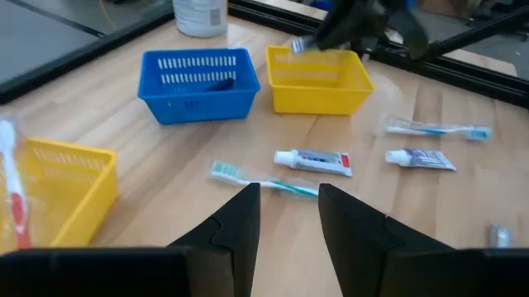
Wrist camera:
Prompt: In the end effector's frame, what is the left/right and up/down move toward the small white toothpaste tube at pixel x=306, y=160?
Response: Right by 37mm and down by 68mm

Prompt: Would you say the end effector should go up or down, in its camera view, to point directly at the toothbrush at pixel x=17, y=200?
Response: Down

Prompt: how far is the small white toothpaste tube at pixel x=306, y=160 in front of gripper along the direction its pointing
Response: 209mm

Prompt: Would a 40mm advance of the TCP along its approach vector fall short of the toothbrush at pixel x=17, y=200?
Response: Yep

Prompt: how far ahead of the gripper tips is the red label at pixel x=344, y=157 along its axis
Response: 234mm

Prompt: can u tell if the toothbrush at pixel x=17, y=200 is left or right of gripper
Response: Left

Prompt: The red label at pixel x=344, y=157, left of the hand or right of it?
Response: Right

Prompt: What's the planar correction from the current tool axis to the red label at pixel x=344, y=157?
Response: Right by 92mm and down by 73mm

